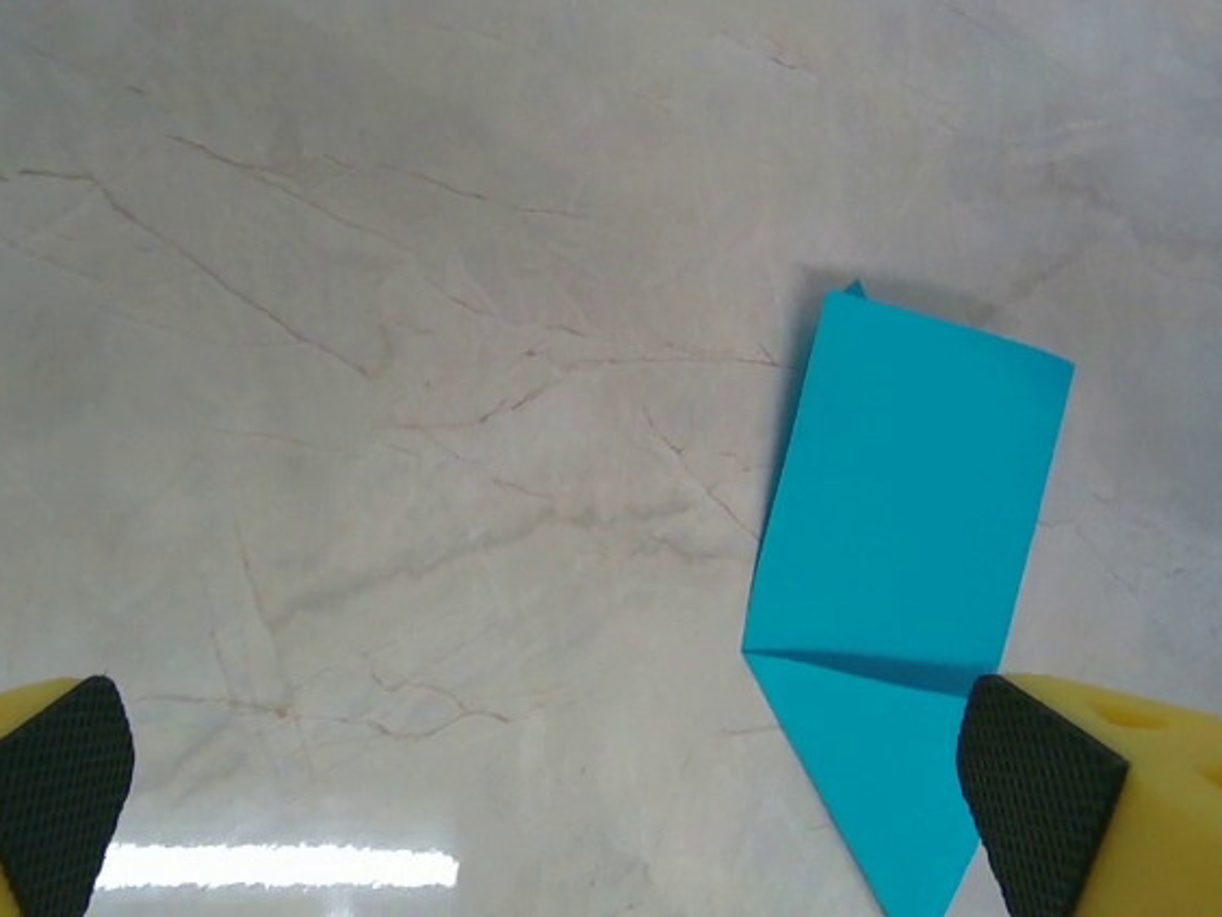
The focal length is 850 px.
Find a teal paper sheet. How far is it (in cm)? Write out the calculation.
Pixel: (928, 419)
Edge pixels: (840, 830), (944, 322)
Size in the image = √((944 − 840)² + (830 − 322)²) = 519 px
True size ≈ 15.0 cm
Distance from the camera = focal length × true size / size in the image = 850 × 15.0 / 519 = 24.6 cm
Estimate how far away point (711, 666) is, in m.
0.223
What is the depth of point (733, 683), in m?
0.227
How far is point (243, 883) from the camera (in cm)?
16.1
